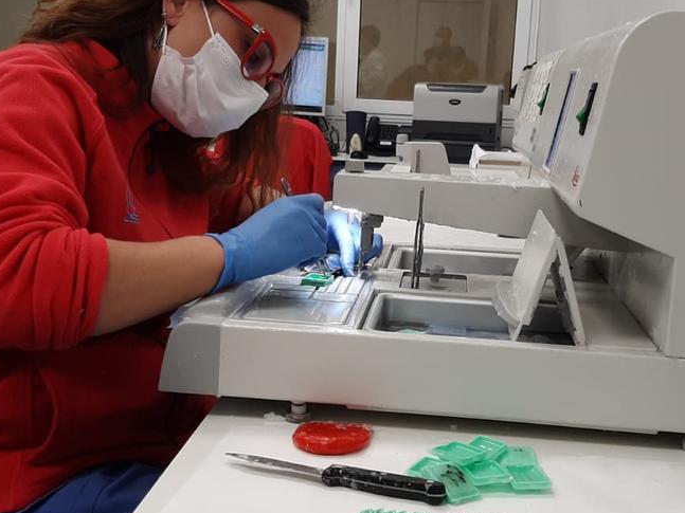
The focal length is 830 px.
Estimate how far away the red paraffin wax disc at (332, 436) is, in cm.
87.8
